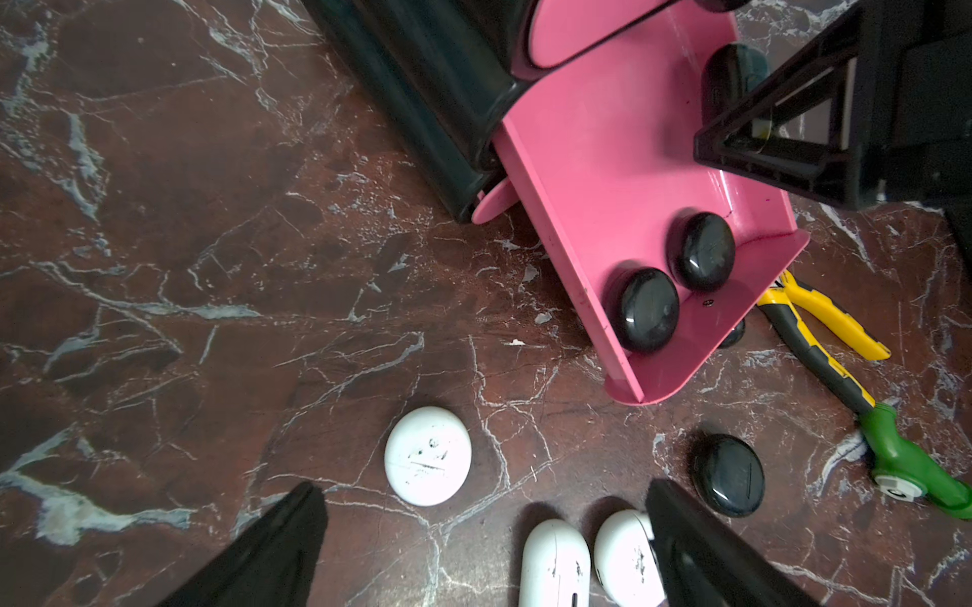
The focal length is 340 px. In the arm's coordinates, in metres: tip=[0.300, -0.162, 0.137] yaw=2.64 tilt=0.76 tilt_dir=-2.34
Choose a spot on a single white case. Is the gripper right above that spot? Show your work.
Single white case: pixel (426, 456)
Where the gripper would land: (441, 446)
Gap right in the image ≈ -0.009 m
Gap up in the image ≈ -0.005 m
Image right, in the arm's axes = (cos(yaw), sin(yaw)) = (cos(2.64), sin(2.64)) = (-0.877, 0.481)
Image up, in the arm's axes = (-sin(yaw), cos(yaw)) = (-0.481, -0.877)
Move = gap right · image right + gap up · image up = -0.009 · (-0.877, 0.481) + (-0.005) · (-0.481, -0.877) = (0.010, 0.000) m
Target = tip + move = (0.300, -0.162) + (0.010, 0.000) = (0.310, -0.162) m
Length of the move = √(0.010² + 0.000²) = 0.010 m
Lined up (within 0.02 m)? 0.010 < 0.02, so yes
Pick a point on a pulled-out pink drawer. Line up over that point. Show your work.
Pulled-out pink drawer: pixel (606, 158)
Where the gripper would land: (441, 446)
Gap right in the image ≈ 0.088 m
Gap up in the image ≈ 0.157 m
Image right, in the arm's axes = (cos(yaw), sin(yaw)) = (cos(2.64), sin(2.64)) = (-0.877, 0.481)
Image up, in the arm's axes = (-sin(yaw), cos(yaw)) = (-0.481, -0.877)
Move = gap right · image right + gap up · image up = 0.088 · (-0.877, 0.481) + 0.157 · (-0.481, -0.877) = (-0.153, -0.095) m
Target = tip + move = (0.300, -0.162) + (-0.153, -0.095) = (0.147, -0.257) m
Length of the move = √((-0.153)² + (-0.095)²) = 0.180 m
Lined up before the move (within 0.02 m)? 0.180 ≥ 0.02, so no
